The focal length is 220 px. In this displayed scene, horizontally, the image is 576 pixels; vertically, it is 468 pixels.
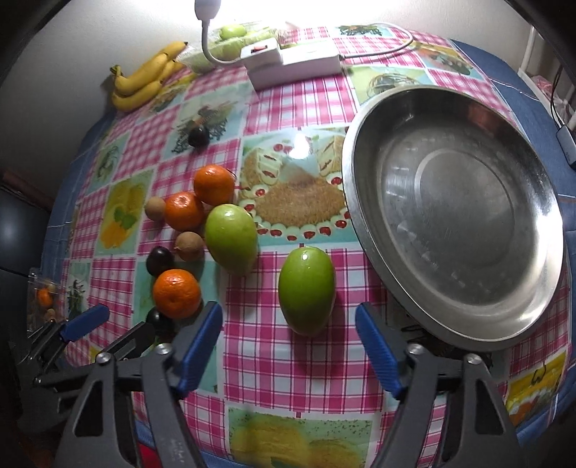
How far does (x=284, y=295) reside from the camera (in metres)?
0.125

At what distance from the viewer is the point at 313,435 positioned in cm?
11.7

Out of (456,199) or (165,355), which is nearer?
(165,355)

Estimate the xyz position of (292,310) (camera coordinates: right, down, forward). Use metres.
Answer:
(0.003, 0.036, 0.122)

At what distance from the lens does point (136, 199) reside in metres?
0.227

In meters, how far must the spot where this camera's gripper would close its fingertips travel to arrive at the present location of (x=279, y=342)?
0.035

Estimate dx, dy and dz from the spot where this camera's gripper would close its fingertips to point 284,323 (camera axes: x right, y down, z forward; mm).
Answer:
(-3, 17, 19)

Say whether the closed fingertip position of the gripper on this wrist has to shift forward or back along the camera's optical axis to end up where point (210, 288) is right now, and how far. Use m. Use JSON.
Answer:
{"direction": "forward", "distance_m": 0.041}

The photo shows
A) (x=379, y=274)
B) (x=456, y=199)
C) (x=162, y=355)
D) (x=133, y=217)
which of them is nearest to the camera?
(x=162, y=355)

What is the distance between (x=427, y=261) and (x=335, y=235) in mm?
72

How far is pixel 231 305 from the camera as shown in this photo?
0.532ft

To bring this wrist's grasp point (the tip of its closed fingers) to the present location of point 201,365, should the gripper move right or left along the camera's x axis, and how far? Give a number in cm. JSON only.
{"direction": "left", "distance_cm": 3.6}

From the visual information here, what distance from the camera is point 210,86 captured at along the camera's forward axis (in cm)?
25.5

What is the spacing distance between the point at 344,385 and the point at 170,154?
299 millimetres

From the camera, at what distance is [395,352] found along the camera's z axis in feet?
0.219

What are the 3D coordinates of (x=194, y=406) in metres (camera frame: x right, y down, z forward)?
(-0.080, 0.138, 0.142)

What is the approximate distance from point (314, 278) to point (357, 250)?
0.048 metres

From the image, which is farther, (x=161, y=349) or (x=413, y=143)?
(x=413, y=143)

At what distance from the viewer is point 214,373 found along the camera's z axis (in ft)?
0.487

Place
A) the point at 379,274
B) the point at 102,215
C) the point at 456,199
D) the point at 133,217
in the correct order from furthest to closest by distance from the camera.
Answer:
the point at 102,215, the point at 133,217, the point at 456,199, the point at 379,274

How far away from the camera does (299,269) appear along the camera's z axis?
124 millimetres

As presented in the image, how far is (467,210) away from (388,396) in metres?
0.156

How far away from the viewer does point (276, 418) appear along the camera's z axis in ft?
0.420

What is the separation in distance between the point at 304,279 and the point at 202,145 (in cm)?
18.9

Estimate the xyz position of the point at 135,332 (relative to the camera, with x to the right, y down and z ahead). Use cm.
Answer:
(-10.2, 5.7, 11.5)

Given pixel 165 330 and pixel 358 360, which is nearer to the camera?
pixel 358 360

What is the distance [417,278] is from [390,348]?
8.2 centimetres
